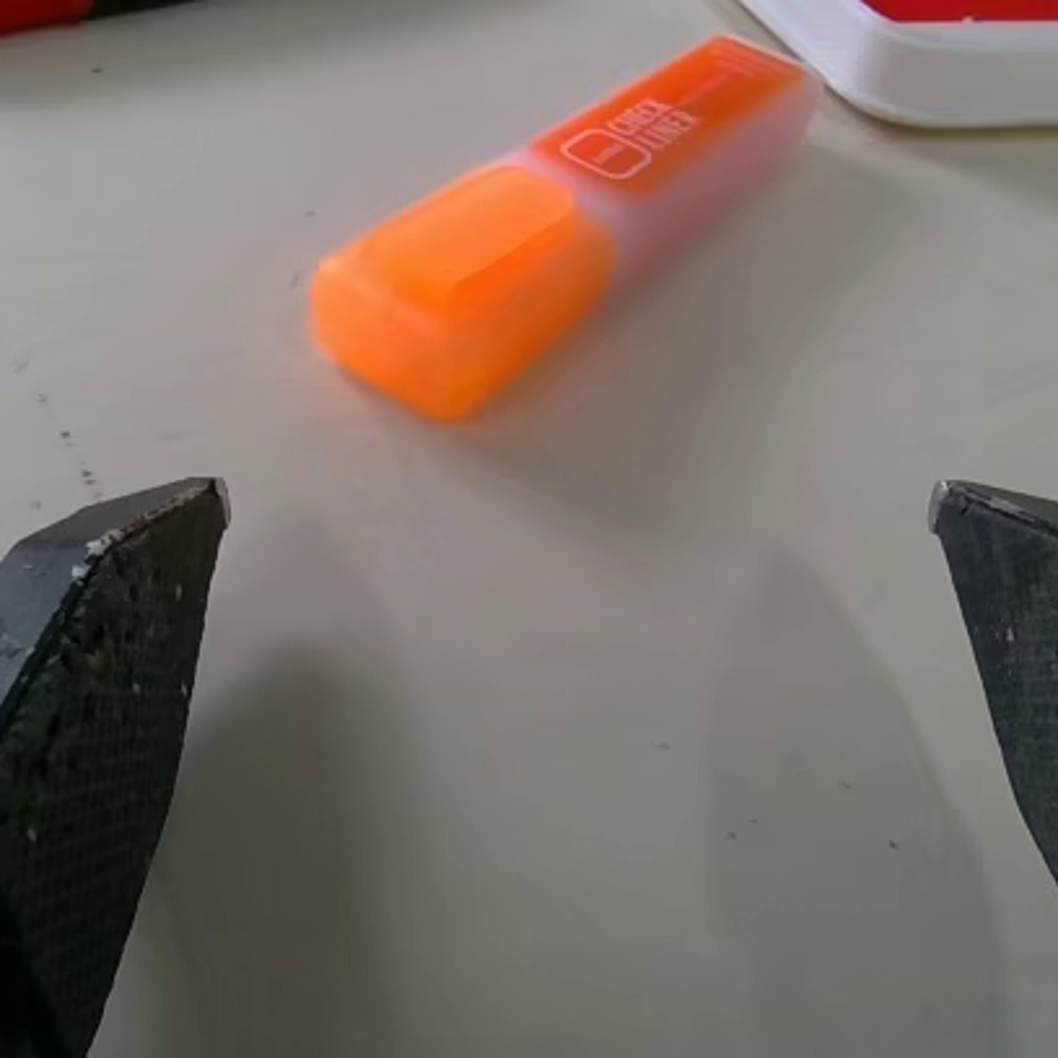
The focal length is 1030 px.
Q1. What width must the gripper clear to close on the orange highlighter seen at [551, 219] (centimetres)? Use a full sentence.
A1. In reality, the orange highlighter seen at [551, 219] is 2.5 centimetres wide.

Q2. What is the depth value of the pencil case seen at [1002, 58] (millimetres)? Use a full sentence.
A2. The distance between the lens and the pencil case seen at [1002, 58] is 190 millimetres.

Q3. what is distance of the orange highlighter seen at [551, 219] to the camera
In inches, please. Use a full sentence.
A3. The orange highlighter seen at [551, 219] appears at a camera distance of 5.5 inches.

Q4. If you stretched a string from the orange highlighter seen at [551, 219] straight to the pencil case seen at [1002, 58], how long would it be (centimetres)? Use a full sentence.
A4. The real-world distance between the orange highlighter seen at [551, 219] and the pencil case seen at [1002, 58] is approximately 11.0 centimetres.

